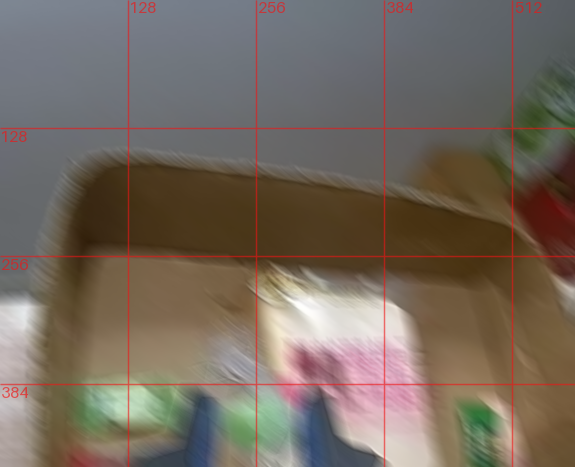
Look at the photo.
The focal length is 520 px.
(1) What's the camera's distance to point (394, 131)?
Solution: 82.5cm or so.
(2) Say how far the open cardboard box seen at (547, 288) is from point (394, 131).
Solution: That's roughly 58.6cm.
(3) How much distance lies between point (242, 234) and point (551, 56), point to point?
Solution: I'd say 74.7cm.
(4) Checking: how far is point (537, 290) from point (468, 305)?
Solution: Roughly 5.0cm.
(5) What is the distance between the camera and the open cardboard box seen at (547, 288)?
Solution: Approximately 27.4cm.
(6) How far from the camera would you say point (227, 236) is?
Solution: Looks like 26.0cm.
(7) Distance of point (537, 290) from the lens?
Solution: Close to 28.0cm.
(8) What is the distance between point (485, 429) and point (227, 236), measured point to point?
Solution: roughly 17.3cm
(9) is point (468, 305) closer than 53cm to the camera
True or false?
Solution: True.
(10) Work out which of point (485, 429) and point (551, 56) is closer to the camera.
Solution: Closer: point (485, 429)
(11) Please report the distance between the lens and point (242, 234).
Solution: Around 26.1cm.
